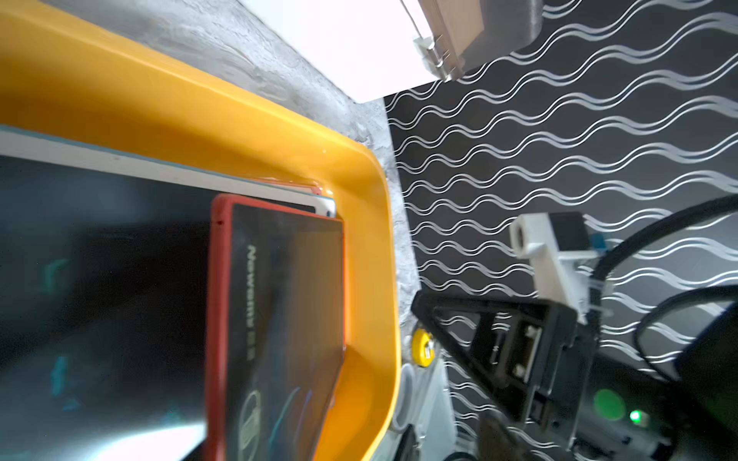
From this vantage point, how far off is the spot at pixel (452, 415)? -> ~62.1cm
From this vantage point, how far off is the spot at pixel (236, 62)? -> ~22.3cm
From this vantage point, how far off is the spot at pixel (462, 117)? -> ~44.2cm
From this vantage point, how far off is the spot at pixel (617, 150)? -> ~35.8cm
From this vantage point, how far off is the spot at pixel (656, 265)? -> ~37.6cm
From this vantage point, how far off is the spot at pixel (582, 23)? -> ~33.7cm
